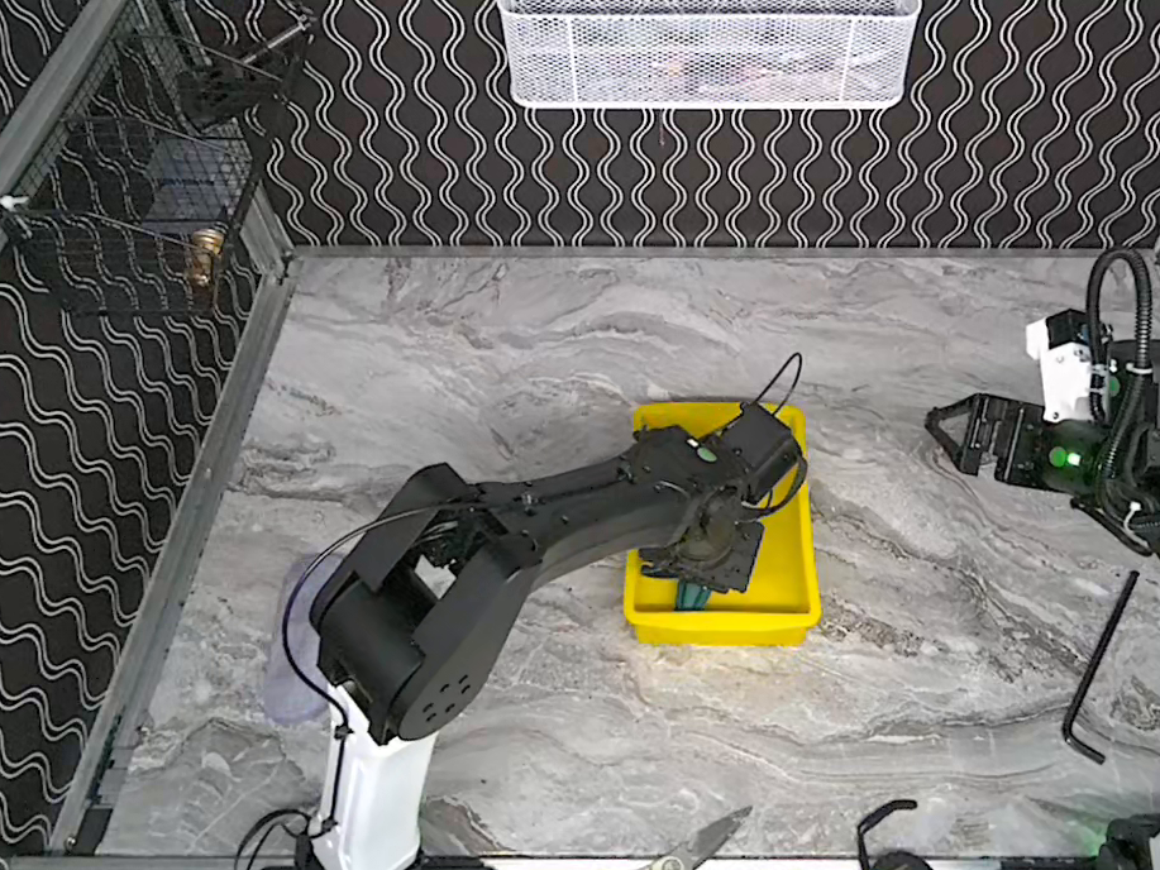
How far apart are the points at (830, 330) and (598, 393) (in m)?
0.293
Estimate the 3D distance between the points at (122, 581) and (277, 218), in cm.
50.2
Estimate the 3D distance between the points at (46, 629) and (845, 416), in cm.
80.0
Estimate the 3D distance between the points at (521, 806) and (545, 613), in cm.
17.5
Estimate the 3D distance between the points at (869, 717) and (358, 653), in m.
0.527
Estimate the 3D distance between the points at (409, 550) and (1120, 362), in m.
0.488
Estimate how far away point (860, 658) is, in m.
0.899
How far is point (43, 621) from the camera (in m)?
0.820
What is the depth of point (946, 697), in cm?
87.7
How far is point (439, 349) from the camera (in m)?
1.130
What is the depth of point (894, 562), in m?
0.963
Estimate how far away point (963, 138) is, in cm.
114.6
